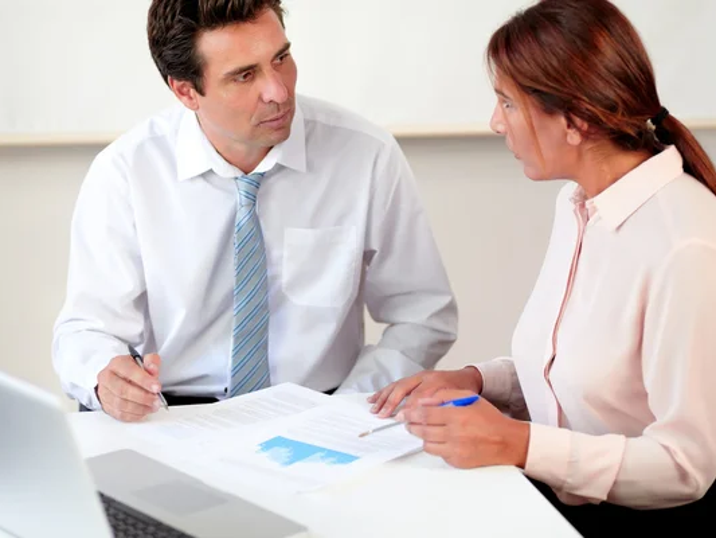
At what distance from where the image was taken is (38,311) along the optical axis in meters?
3.02

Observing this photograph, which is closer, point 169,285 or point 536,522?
point 536,522

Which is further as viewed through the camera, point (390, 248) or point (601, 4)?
point (390, 248)

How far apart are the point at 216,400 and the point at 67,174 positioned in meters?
1.12

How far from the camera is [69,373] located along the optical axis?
74.5 inches

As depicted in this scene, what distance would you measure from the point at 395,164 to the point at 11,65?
4.00 ft

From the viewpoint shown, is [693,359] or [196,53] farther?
[196,53]

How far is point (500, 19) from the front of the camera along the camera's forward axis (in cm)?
286

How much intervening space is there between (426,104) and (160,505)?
185 centimetres

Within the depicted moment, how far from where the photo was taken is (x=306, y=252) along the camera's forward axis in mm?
2115

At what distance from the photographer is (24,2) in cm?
279

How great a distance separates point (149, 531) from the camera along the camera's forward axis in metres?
1.16

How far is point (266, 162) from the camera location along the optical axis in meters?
2.08

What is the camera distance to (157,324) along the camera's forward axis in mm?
2140

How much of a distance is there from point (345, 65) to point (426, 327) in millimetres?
953

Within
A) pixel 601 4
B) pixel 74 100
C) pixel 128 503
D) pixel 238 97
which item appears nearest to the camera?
pixel 128 503

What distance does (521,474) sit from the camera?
1.37 m

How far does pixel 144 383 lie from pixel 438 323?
0.74 metres

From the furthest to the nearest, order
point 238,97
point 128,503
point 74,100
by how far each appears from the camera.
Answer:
point 74,100 > point 238,97 > point 128,503

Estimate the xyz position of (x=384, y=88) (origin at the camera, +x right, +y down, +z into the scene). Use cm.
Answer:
(7, -48, 287)

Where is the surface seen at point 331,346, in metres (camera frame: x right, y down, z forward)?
(-0.05, 0.15, 2.16)

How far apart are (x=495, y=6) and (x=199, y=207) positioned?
1.15 metres

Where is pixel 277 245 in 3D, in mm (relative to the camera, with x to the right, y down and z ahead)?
(-157, -46, 2107)
